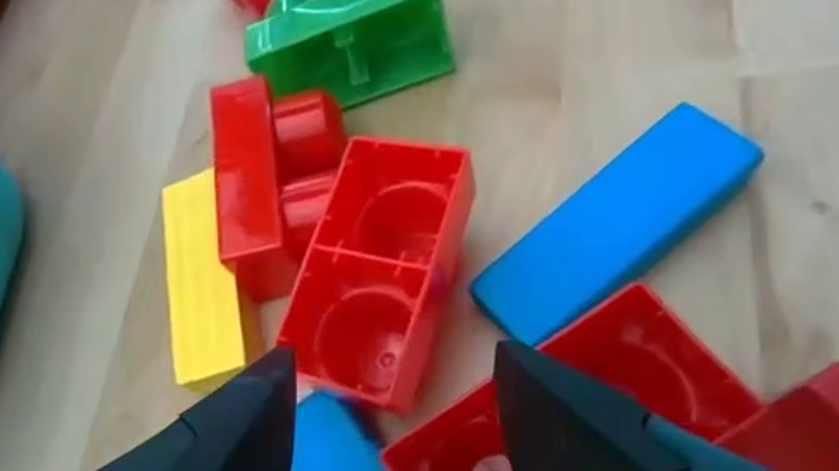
Would a 4 centimeters slot accommodate the blue bar located at [679, 173] widthwise? Answer yes or no.
yes
closer to camera: the red curved block located at [280, 138] or the blue bar located at [679, 173]?
the blue bar
How far would I have to move to get from the blue bar located at [679, 173] to the red curved block located at [280, 138] in a straight line? Round it.
~11 centimeters
